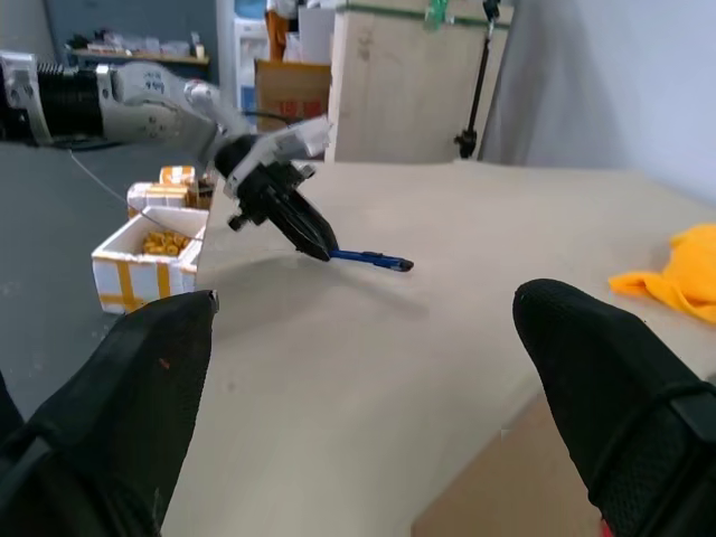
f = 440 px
Q: camera to pixel x=153, y=516 distance pls
A: 2.7 in.
Q: Identify the one closer to the camera: pixel x=227, y=266 or pixel x=248, y=380.
A: Pixel x=248, y=380.
Q: Camera distance of pixel x=670, y=355?
A: 2.6 in.
Q: Give the depth of pixel x=339, y=333 relative to the camera.
A: 14.0 in.
Q: Find the depth of pixel x=278, y=205.
A: 16.2 in.
